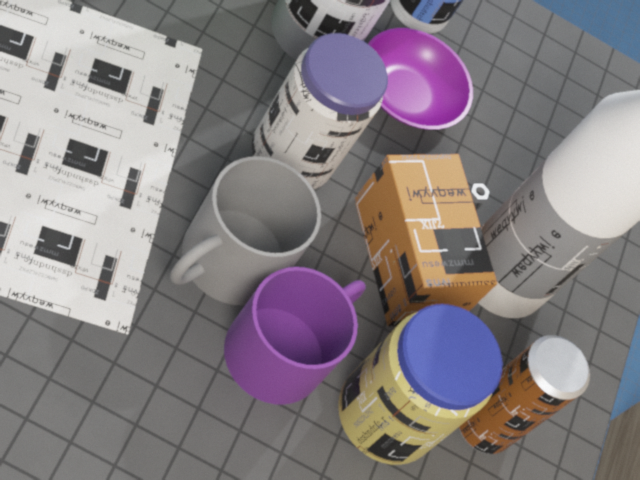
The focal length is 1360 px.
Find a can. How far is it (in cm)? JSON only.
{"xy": [528, 394], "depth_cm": 104.3}
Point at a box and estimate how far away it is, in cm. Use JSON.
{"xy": [423, 235], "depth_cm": 112.3}
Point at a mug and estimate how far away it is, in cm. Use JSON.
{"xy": [295, 330], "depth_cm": 112.4}
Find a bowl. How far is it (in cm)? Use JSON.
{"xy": [422, 79], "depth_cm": 130.3}
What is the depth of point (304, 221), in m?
1.107
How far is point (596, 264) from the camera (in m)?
1.277
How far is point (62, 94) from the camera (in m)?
1.156
